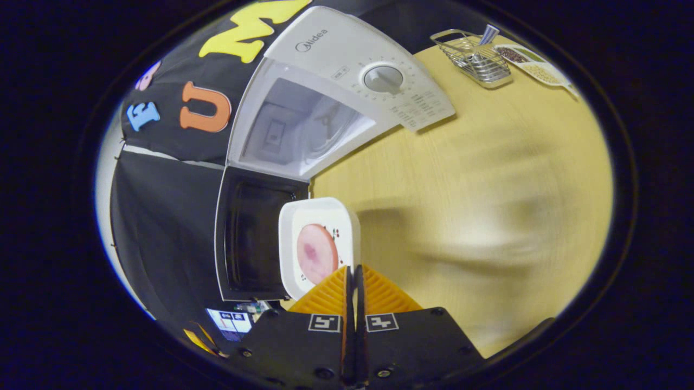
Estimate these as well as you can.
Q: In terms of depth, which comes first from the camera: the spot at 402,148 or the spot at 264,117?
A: the spot at 264,117
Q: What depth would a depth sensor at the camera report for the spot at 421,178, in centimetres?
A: 24.2cm
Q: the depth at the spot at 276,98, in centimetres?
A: 19.1cm
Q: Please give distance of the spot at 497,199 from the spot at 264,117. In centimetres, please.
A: 35.1cm
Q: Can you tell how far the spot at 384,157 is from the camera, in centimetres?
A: 30.3cm
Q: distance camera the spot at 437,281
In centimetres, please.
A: 19.4cm
